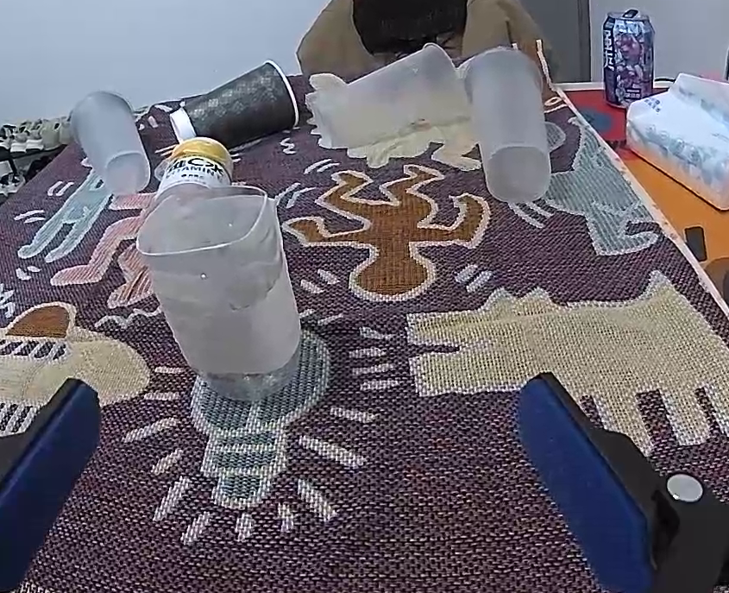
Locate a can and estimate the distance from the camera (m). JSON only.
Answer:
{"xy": [627, 57], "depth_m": 0.519}

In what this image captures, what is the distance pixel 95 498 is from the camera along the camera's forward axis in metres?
0.238

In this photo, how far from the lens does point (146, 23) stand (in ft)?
5.559

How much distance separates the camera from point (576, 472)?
92 millimetres

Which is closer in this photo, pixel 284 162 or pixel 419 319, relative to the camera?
pixel 419 319

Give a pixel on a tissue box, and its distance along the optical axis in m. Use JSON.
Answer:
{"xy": [700, 148], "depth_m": 0.371}

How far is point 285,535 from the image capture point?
22.2 cm

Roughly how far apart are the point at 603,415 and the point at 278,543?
0.549ft

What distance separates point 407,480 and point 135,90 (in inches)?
81.74

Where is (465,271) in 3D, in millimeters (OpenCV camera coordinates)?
(69, -16, 357)

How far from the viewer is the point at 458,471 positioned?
0.239 m

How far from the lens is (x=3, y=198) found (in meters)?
1.915

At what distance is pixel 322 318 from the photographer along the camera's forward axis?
1.109 ft

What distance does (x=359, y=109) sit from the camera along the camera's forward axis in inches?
21.27

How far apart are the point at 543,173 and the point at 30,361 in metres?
0.413

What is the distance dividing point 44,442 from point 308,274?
298 mm

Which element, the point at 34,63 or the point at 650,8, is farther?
the point at 34,63

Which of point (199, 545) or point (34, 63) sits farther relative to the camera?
point (34, 63)

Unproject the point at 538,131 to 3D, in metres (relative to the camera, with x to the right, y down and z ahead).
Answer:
(0.146, -0.131, 0.405)
